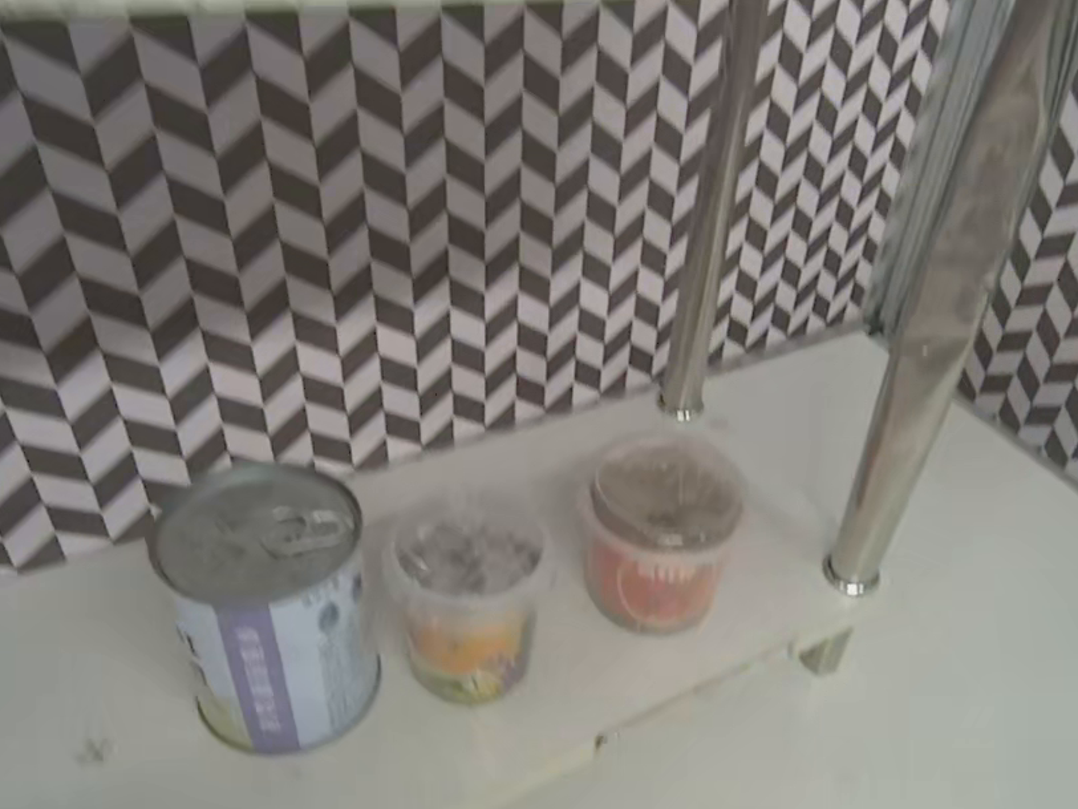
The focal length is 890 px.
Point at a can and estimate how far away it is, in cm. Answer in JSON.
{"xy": [256, 542], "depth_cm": 33.3}
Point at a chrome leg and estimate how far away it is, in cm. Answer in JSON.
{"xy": [1053, 11], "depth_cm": 29.9}
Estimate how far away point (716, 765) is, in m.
0.46
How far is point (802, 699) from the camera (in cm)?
49.7
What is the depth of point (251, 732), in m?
0.35
